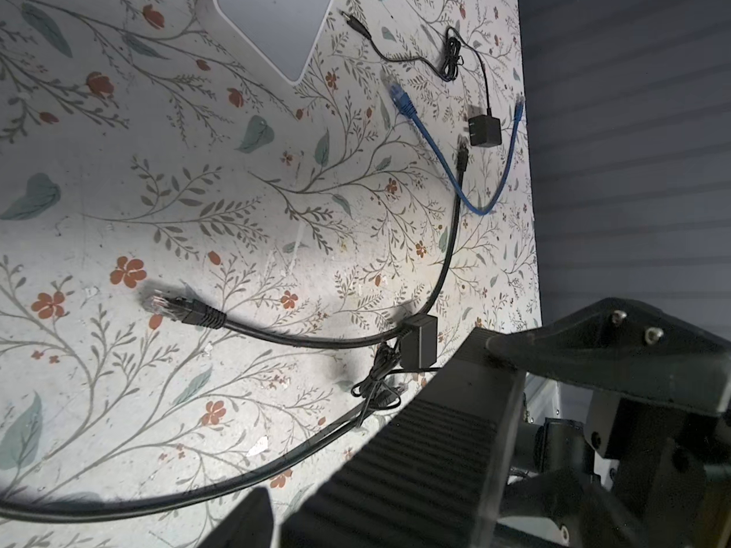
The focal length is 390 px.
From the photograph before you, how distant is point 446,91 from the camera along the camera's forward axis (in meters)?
0.49

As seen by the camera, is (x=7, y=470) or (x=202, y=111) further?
(x=202, y=111)

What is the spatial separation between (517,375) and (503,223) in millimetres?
520

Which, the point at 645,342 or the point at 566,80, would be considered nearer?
the point at 645,342

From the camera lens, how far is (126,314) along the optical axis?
0.24 metres

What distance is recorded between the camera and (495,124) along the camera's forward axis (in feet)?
1.75

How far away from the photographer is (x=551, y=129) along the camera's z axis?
0.73 m

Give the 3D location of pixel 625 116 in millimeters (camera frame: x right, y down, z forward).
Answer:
(465, -264, 637)

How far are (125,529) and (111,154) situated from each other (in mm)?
192

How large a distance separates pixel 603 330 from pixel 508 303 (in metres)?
0.47

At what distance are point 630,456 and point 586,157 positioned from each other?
2.213ft

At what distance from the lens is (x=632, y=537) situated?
6.5 cm

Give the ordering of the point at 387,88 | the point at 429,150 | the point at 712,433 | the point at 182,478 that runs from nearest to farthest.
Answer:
the point at 712,433, the point at 182,478, the point at 387,88, the point at 429,150

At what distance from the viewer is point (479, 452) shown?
78 mm

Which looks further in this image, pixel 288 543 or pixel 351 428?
pixel 351 428

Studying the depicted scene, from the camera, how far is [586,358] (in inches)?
4.83

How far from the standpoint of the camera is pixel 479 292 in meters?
0.54

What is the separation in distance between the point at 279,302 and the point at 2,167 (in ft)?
0.52

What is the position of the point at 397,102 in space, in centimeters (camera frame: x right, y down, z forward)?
(3.6, -16.6, 40.9)

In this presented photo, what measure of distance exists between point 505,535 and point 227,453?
0.20 meters

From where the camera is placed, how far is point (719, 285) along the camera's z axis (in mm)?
573

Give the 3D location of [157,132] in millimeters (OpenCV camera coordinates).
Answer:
(-119, -77, 254)

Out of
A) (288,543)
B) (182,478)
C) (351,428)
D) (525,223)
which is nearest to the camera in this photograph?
(288,543)
